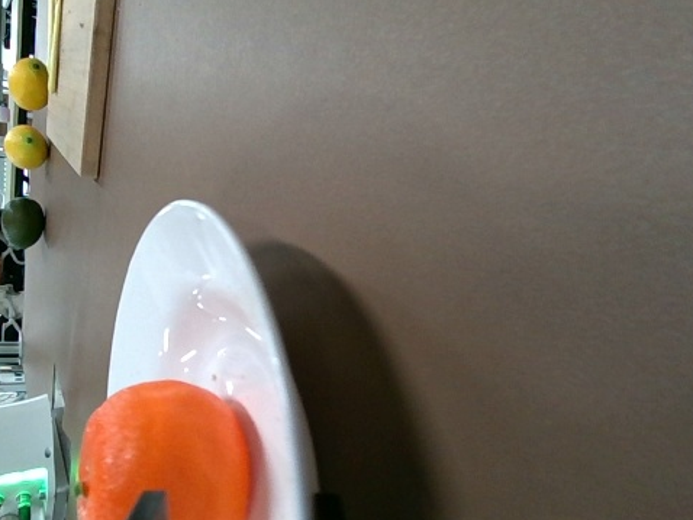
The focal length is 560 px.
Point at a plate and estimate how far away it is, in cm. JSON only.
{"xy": [194, 319], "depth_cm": 24.8}
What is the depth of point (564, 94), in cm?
11.1
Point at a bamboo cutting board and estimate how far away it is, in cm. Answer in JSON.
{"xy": [76, 115], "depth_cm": 55.3}
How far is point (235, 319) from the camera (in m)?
0.22
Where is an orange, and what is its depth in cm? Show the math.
Location: (163, 435)
Edge pixels: (78, 476), (249, 482)
Span in pixels = sqrt((249 - 78)**2 + (482 - 476)**2) = 171 px
Actual span ~ 6.1 cm
Distance = focal length * actual span / span in pixels = 560 * 6.1 / 171 = 20.0 cm
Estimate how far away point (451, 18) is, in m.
0.14
